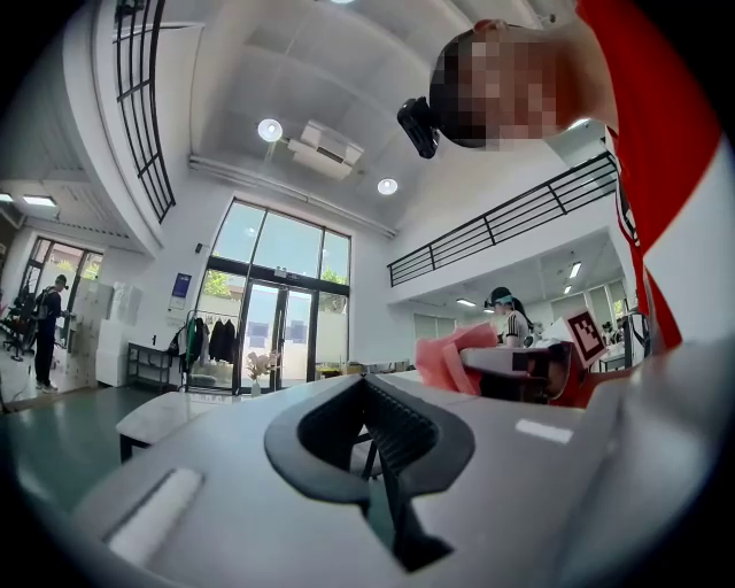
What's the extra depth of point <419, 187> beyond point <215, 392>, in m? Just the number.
2.40
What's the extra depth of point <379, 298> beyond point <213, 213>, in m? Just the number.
2.02
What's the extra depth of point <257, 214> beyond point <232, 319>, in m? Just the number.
0.85
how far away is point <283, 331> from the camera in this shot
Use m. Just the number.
3.47
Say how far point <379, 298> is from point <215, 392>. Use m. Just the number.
4.41
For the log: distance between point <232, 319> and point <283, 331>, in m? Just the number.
1.05
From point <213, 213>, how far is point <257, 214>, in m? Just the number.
1.10
